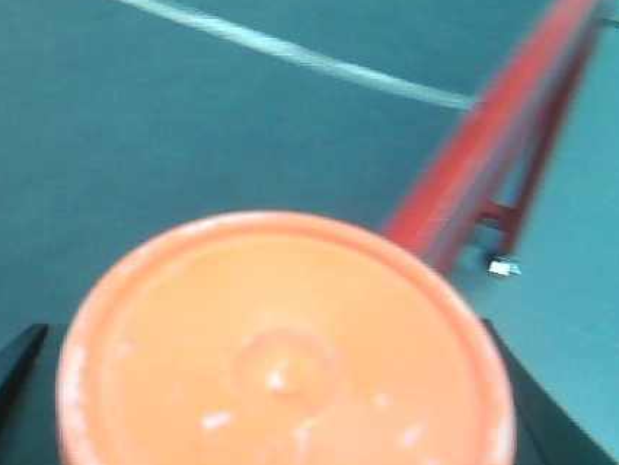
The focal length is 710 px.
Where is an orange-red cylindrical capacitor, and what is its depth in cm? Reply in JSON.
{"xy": [287, 378], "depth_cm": 9.1}
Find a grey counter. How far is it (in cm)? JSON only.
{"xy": [92, 137], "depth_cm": 66.6}
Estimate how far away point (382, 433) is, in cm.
8.6
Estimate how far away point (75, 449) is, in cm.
8.0
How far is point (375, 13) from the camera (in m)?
0.86
